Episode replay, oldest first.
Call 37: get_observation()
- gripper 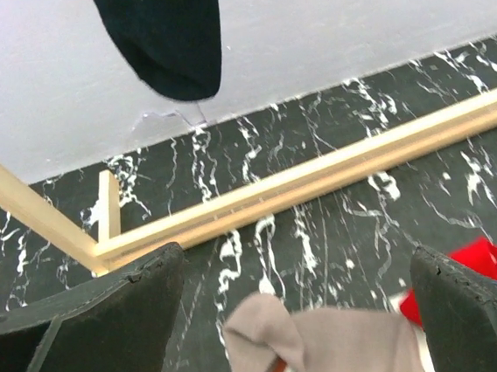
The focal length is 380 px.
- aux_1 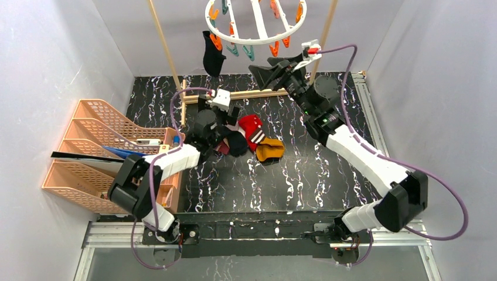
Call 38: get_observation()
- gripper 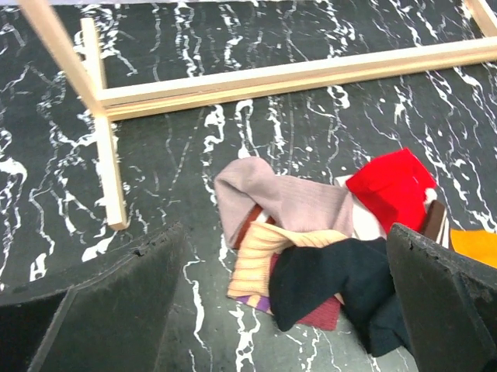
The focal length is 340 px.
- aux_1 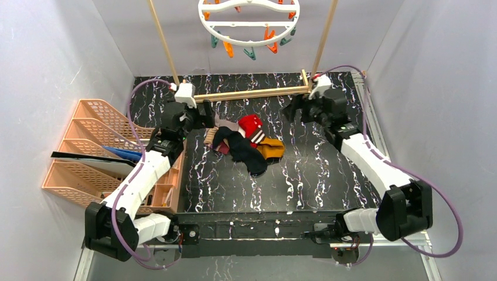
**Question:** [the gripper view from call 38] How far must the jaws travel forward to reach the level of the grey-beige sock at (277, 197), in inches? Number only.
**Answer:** 5.3

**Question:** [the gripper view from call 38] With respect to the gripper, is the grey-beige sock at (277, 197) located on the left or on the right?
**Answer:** left

